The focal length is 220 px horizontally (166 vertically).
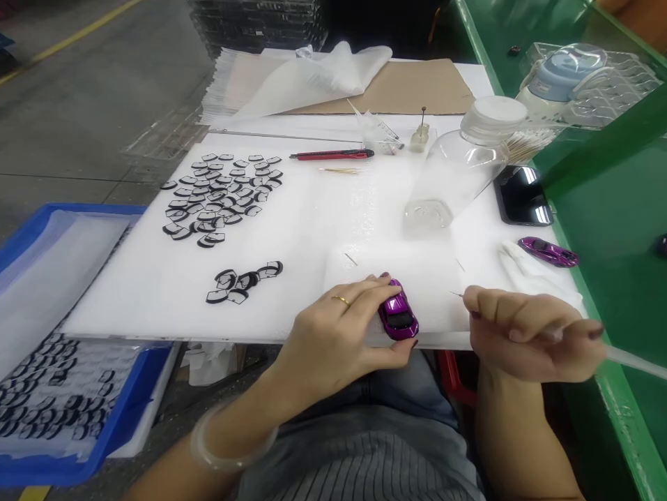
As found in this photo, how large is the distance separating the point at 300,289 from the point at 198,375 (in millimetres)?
742

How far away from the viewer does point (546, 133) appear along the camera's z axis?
0.282 metres

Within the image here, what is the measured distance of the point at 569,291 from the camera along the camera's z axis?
232mm

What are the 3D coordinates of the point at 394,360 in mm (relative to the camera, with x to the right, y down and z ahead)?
(49, 116, 171)

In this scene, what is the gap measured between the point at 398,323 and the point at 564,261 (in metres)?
0.259

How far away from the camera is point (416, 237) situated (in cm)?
29.3

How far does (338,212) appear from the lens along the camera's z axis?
1.051 ft

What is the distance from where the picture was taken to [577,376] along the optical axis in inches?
4.49

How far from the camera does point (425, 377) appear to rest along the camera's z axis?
1.168 feet

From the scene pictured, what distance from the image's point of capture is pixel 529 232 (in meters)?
0.282

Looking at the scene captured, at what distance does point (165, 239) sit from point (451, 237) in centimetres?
37.6

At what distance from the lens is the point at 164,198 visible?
14.06 inches

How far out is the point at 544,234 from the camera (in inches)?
11.06

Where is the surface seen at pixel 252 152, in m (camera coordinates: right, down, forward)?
(-0.131, -0.215, 0.393)

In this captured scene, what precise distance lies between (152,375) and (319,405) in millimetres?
319

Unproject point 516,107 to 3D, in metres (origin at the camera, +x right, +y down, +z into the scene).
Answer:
(0.127, -0.132, 0.135)
